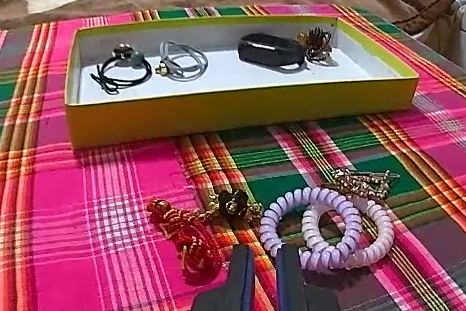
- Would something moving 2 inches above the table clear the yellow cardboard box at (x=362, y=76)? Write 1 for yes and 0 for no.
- 1
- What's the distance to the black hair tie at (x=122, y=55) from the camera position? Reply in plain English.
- Somewhere near 13.8 inches.
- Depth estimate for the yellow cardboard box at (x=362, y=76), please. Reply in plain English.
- That's 15.4 inches.
